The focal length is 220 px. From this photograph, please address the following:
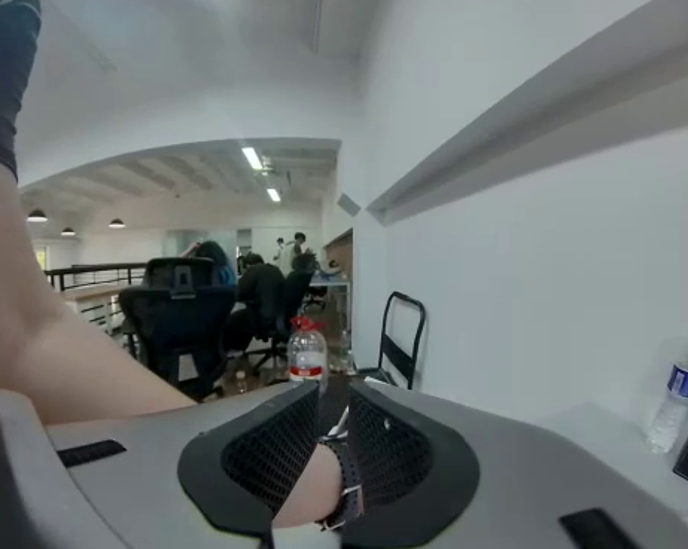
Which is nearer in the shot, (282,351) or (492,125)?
(492,125)

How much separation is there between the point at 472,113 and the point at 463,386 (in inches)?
37.99

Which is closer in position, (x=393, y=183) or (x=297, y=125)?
(x=393, y=183)

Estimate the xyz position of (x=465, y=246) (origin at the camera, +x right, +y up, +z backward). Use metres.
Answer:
(0.480, 0.112, -0.831)

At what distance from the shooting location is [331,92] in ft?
5.568

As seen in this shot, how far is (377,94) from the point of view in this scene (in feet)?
4.261

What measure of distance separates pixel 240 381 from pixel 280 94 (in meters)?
2.539

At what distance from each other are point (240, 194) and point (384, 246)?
13.634 feet

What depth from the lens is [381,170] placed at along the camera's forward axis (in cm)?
132.1

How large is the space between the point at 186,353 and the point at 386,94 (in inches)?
72.71

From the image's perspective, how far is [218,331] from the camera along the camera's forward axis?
1.094 m

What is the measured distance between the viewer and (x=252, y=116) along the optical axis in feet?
5.229

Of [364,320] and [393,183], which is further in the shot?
[364,320]

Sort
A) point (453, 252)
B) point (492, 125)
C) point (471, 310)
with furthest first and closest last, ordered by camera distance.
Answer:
point (453, 252)
point (471, 310)
point (492, 125)

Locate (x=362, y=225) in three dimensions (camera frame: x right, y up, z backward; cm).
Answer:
(15.3, 39.8, -178.9)

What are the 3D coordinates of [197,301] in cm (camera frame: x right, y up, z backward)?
(-69.4, -12.8, -93.8)

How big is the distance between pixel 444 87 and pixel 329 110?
1419 mm

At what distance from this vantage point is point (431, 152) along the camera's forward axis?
0.777 metres

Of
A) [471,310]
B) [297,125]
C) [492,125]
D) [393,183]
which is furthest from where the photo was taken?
[297,125]

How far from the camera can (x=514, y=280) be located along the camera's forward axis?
60.0 cm

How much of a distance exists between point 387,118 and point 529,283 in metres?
1.169

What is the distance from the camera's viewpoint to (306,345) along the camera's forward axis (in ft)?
4.320

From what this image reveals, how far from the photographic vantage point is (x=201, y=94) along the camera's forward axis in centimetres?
147.5
